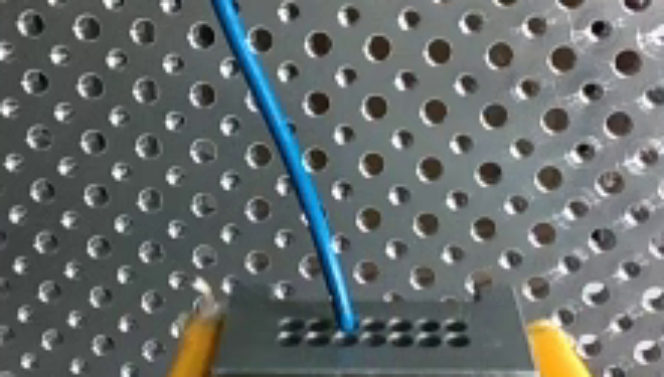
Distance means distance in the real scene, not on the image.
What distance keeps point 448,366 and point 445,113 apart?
197 millimetres

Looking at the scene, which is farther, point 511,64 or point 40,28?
point 40,28

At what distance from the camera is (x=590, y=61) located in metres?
0.282

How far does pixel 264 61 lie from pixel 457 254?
0.303 ft

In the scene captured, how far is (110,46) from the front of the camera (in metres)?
0.308

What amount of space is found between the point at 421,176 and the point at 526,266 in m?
0.047

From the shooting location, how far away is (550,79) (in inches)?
11.24

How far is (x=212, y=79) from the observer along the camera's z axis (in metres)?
0.305

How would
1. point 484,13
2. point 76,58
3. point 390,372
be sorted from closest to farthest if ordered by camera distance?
point 390,372, point 484,13, point 76,58

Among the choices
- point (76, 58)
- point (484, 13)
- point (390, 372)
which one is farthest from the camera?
point (76, 58)

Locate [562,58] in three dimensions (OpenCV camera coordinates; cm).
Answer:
(7.3, -4.1, 28.7)

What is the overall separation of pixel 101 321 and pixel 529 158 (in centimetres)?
16.5

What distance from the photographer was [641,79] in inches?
11.03

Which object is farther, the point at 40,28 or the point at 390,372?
the point at 40,28

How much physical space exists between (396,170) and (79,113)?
11.0 cm

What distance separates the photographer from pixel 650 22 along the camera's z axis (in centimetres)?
27.6

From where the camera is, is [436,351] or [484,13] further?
[484,13]

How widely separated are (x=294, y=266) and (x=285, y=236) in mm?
11

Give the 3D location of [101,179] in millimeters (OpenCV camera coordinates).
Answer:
(-81, -3, 321)

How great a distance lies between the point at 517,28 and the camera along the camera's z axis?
28.3 centimetres

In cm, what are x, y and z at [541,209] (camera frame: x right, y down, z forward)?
(6.9, 0.7, 29.6)

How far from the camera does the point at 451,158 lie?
29.8 centimetres

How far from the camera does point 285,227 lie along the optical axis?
314 millimetres
